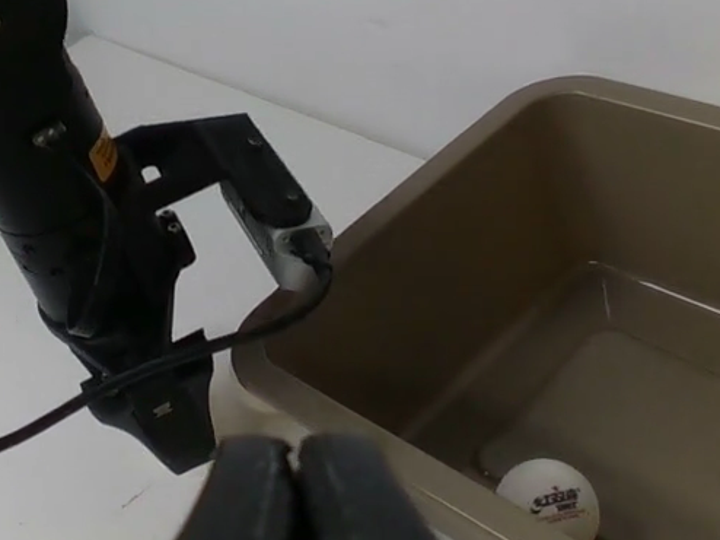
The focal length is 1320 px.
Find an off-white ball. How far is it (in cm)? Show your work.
Position in the image: (547, 486)
Opposite edges: (512, 469), (600, 518)
Apparent size = sqrt((600 - 512)^2 + (518 - 469)^2) = 101 px
True size: about 3.9 cm
Distance = focal length * true size / apparent size = 1320 * 3.9 / 101 = 51.0 cm
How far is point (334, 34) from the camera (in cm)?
77.7
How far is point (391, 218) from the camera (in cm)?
59.1
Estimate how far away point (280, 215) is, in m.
0.537
